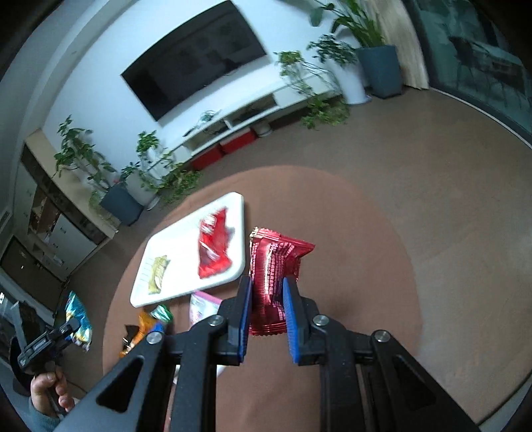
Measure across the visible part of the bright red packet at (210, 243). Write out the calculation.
Real size: about 5.5 cm
Edges: (198, 244), (229, 242)
Size in pixels = sqrt((229 - 198)^2 + (244 - 242)^2) = 31 px
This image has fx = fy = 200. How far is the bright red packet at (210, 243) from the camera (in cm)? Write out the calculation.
Distance = focal length * real size / size in pixels = 200 * 5.5 / 31 = 35.5 cm
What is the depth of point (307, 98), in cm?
165.6
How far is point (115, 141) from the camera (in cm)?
187.6
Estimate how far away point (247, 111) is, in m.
1.922
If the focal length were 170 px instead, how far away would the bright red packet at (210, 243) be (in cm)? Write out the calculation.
Distance = focal length * real size / size in pixels = 170 * 5.5 / 31 = 30.2 cm
